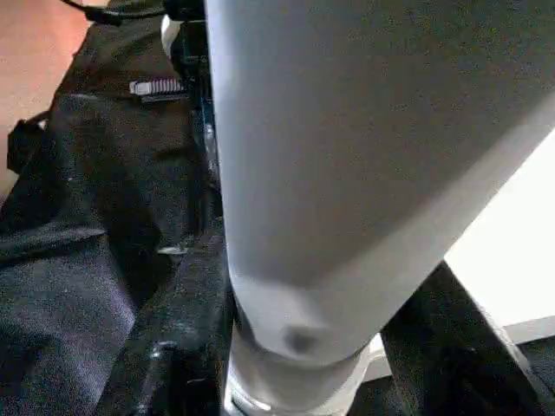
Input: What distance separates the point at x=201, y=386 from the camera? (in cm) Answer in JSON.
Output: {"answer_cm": 6.4}
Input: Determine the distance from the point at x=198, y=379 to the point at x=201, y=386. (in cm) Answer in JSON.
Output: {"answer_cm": 0.2}
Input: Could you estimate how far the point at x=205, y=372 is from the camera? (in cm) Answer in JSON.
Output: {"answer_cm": 6.3}
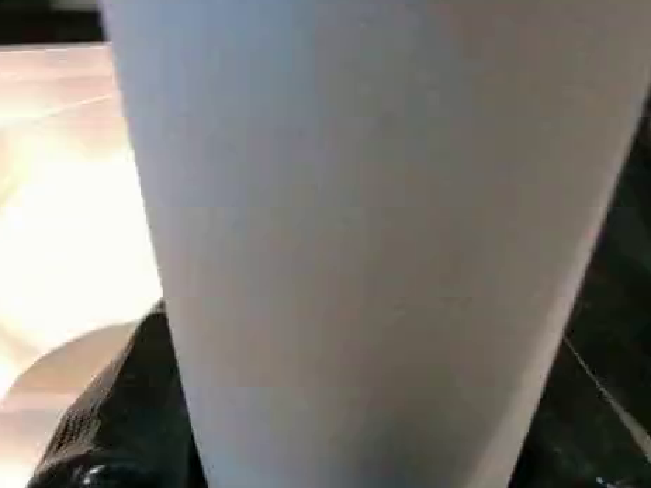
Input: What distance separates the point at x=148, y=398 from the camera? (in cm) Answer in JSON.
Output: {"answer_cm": 6.9}
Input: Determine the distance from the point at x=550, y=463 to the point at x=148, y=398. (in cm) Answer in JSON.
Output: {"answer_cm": 4.9}
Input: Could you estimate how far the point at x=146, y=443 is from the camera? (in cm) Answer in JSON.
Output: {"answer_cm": 6.4}
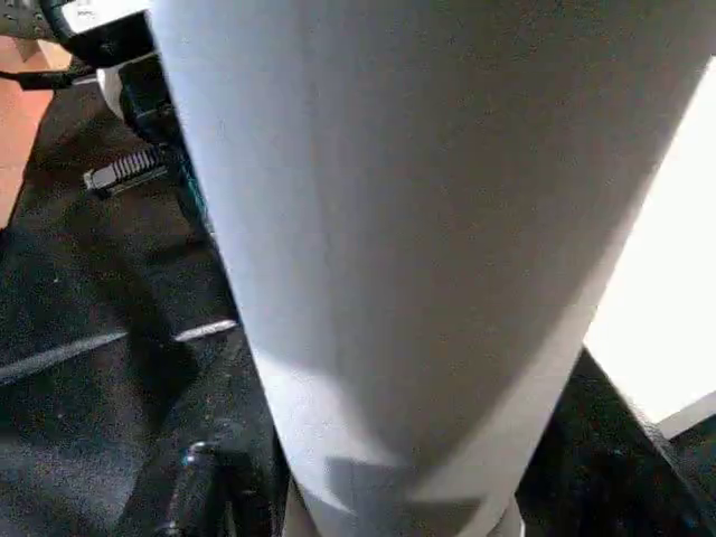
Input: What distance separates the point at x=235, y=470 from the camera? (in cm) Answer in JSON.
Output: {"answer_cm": 6.8}
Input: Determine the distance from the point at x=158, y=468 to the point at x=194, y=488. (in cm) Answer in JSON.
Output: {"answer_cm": 0.6}
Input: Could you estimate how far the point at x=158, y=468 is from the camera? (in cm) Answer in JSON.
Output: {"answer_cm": 6.1}
